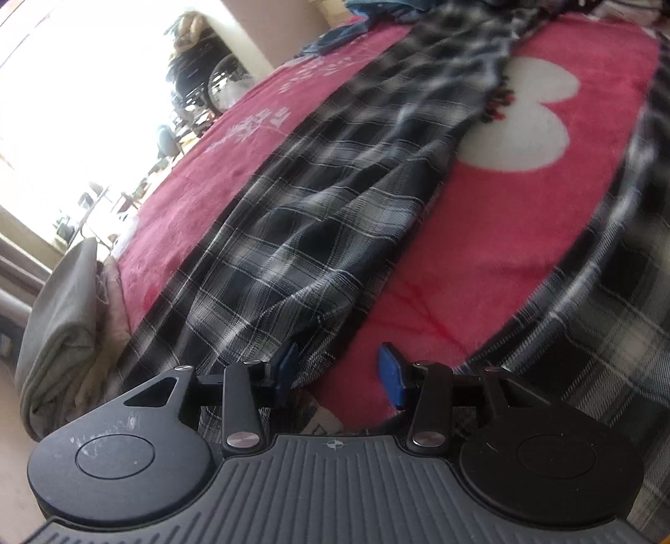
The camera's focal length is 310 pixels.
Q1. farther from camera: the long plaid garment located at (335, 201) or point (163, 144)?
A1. point (163, 144)

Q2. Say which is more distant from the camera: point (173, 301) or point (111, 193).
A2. point (111, 193)

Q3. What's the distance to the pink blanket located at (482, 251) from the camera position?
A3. 0.153 metres

